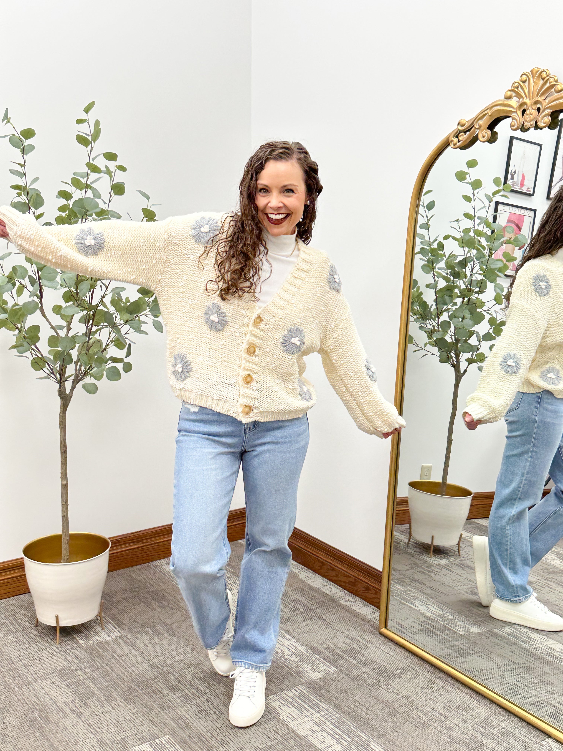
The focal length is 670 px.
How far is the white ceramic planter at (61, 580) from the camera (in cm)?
206.1
